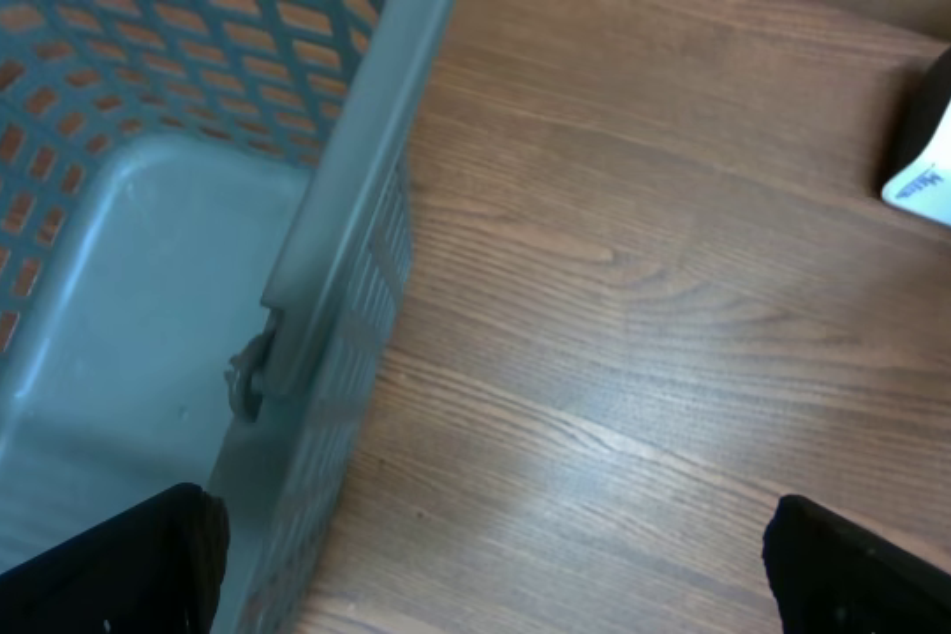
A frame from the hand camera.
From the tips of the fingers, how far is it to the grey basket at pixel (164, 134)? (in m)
around 0.411 meters
